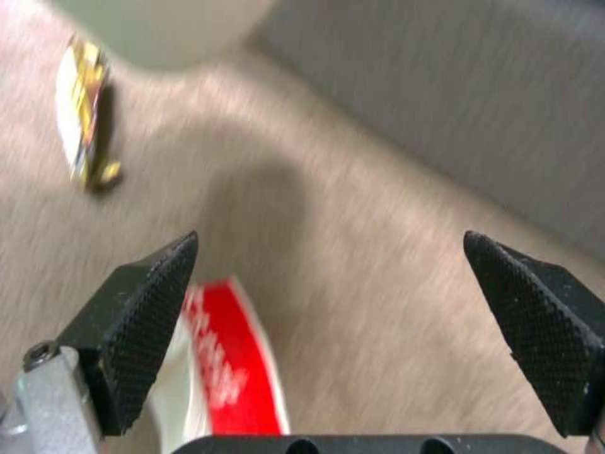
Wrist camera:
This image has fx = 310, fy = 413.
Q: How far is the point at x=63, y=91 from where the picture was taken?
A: 13.8 inches
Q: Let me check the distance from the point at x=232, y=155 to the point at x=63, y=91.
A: 7.7 inches
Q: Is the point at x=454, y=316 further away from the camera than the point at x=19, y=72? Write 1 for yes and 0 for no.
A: 0
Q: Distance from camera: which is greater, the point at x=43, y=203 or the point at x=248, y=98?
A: The point at x=248, y=98
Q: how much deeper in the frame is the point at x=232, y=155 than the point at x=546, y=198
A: 2.7 inches
